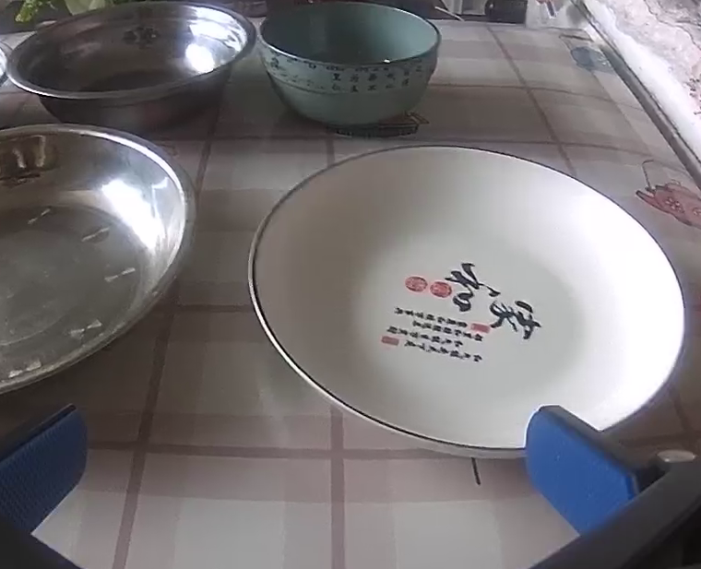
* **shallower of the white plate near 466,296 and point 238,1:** white plate near 466,296
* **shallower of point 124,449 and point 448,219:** point 124,449
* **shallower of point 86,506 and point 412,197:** point 86,506
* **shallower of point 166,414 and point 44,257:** point 166,414
